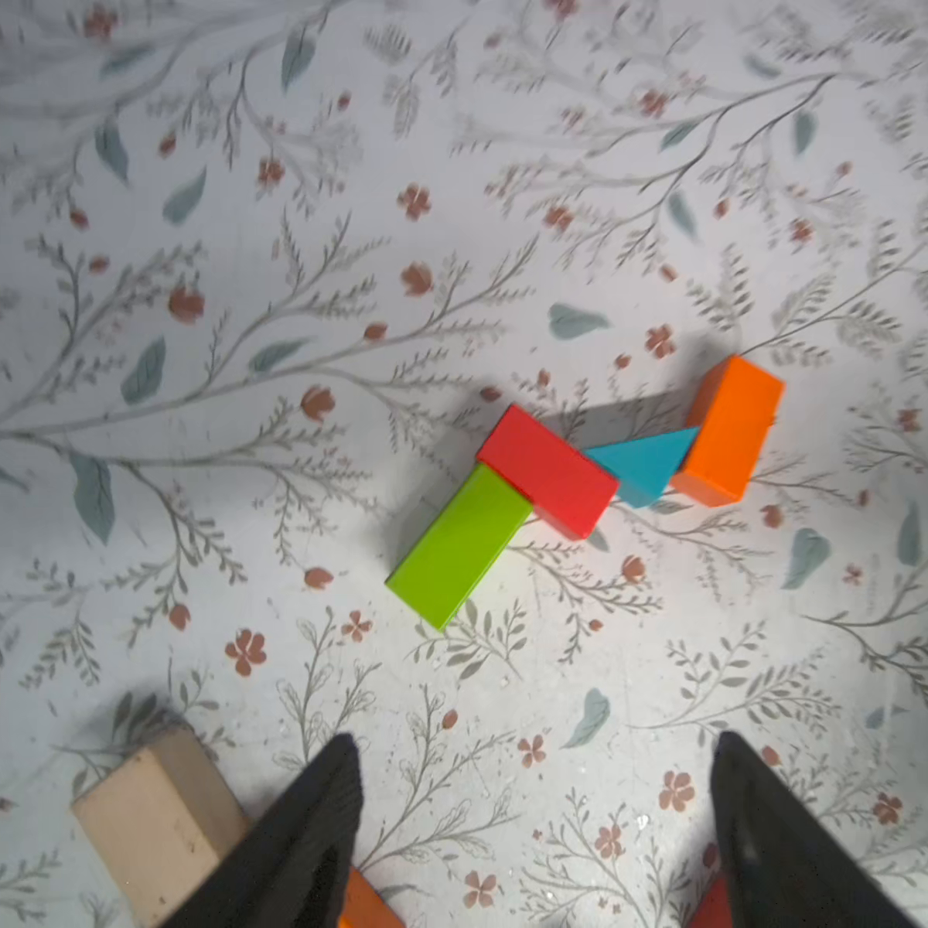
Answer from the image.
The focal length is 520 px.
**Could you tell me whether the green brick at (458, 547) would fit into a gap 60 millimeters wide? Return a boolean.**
true

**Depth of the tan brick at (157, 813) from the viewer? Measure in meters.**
0.183 meters

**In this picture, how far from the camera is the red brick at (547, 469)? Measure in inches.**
8.8 inches

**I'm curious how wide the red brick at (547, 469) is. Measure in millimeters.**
28 millimeters

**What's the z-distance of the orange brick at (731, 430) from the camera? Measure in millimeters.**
236 millimeters

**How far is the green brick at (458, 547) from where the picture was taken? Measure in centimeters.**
21.2 centimeters

